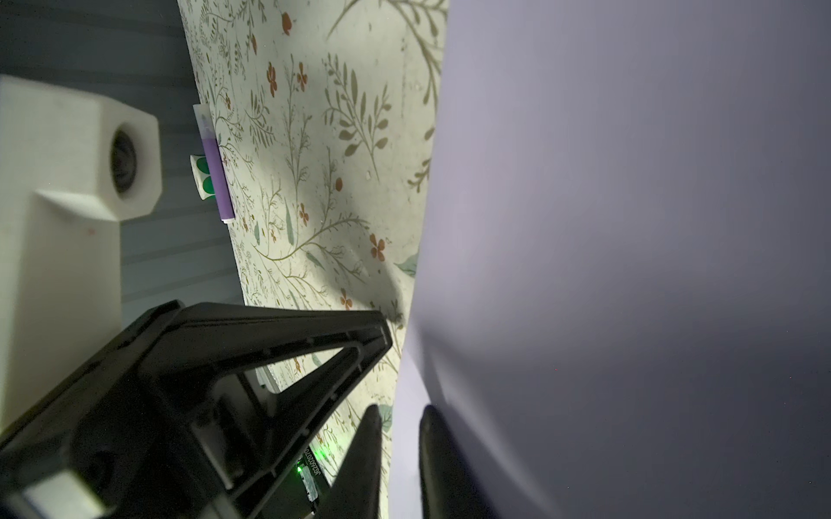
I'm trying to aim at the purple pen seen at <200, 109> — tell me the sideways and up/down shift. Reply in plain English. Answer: Roughly 9.5 inches left and 3.1 inches up.
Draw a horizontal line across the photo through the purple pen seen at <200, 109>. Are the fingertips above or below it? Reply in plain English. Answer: The fingertips appear below the purple pen seen at <200, 109> in the photo.
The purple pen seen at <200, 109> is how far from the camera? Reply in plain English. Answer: Looks like 13.5 inches.
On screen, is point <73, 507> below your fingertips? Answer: Yes.
